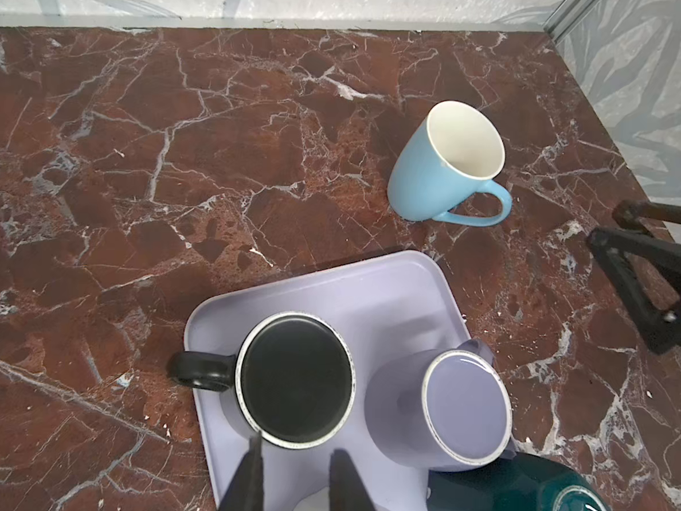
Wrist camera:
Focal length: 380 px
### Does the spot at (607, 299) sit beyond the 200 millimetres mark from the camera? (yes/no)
Yes.

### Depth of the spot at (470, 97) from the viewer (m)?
0.578

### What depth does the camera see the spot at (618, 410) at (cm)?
46.1

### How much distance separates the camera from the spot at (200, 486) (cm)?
28.6

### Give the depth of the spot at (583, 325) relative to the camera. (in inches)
19.3

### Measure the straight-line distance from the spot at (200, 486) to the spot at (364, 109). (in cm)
42.1

